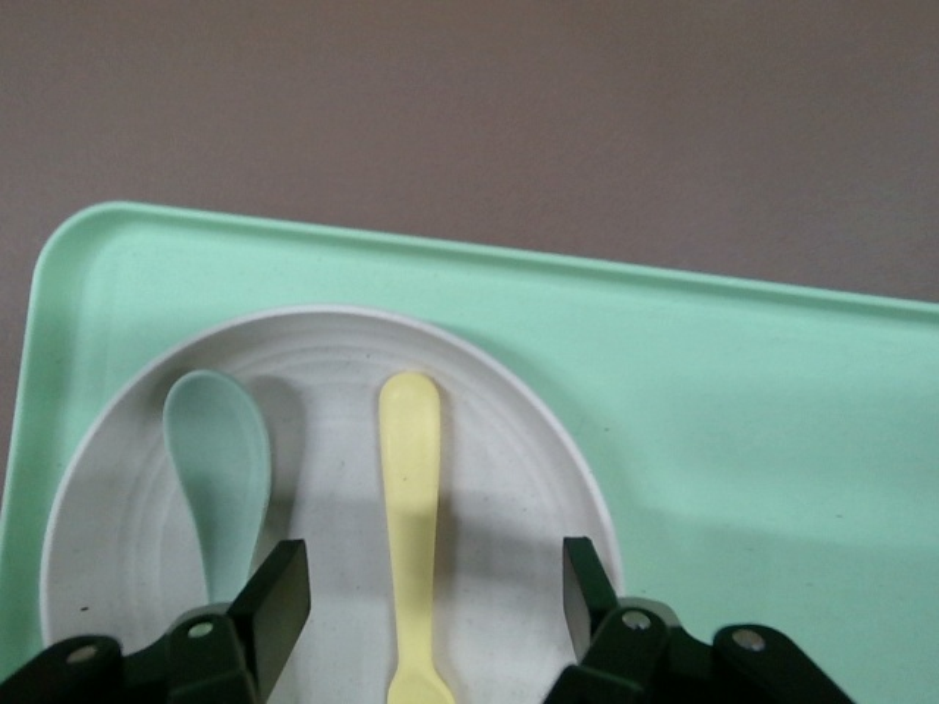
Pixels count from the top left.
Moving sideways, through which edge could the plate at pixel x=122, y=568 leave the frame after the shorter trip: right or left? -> left
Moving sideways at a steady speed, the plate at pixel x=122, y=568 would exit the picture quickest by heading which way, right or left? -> left
